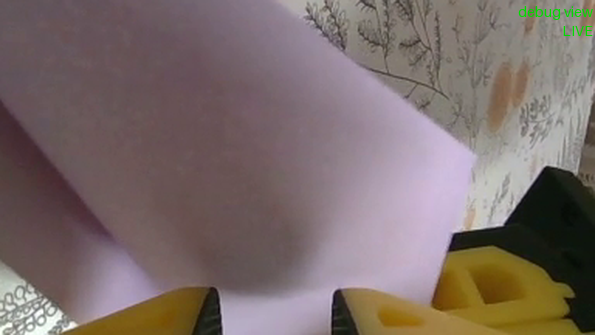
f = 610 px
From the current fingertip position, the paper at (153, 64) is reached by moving 0.7 in left, 1.5 in up and 0.4 in forward.
